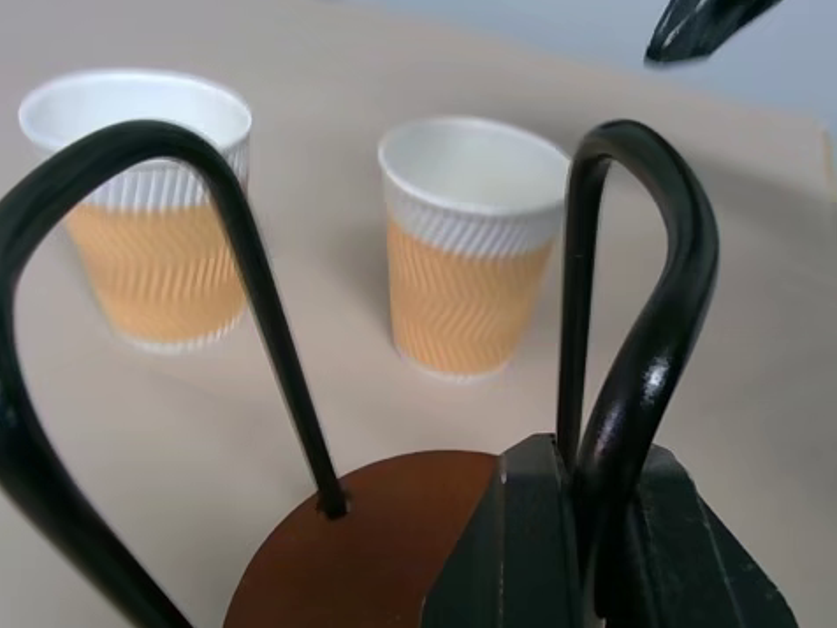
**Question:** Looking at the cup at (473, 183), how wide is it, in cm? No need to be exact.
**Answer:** Somewhere near 6 cm.

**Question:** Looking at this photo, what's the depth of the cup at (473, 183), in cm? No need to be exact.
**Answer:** I'd estimate 28 cm.

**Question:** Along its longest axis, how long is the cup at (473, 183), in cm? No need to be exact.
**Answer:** I make the cup at (473, 183) about 10 cm.

